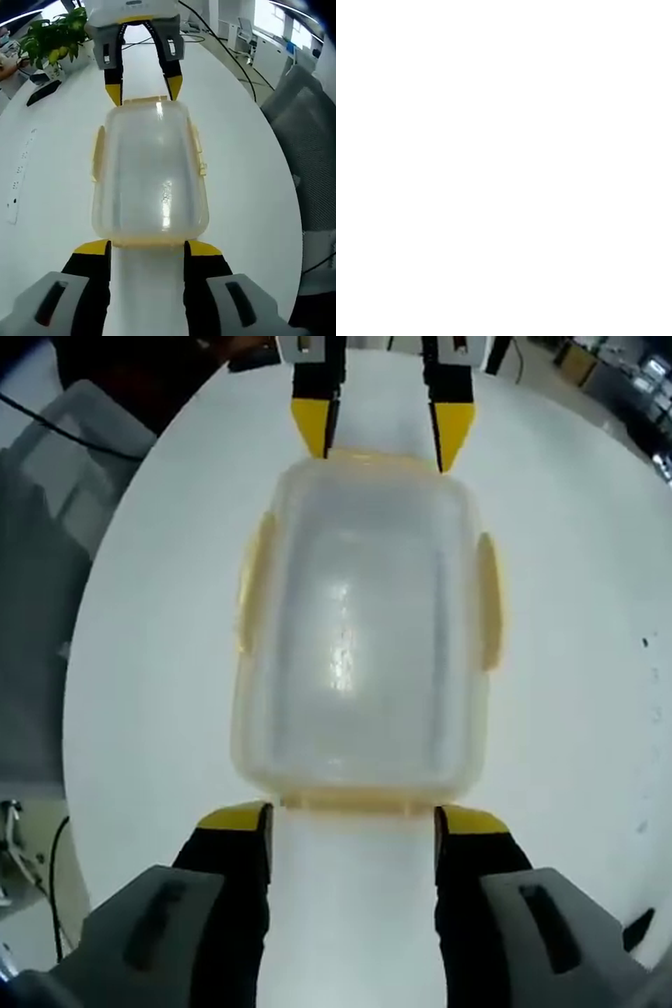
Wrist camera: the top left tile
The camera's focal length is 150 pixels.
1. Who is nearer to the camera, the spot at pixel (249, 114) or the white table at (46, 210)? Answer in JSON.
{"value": "white table at (46, 210)"}
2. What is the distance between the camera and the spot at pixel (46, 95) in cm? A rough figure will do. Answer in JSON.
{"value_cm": 36}
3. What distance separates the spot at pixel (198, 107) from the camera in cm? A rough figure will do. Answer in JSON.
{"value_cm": 28}
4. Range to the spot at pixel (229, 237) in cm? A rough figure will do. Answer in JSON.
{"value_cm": 17}
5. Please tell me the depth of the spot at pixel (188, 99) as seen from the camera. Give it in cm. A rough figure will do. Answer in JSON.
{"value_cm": 30}
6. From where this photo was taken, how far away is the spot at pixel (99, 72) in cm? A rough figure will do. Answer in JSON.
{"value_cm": 39}
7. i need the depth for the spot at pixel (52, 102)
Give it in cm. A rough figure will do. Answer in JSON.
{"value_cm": 33}
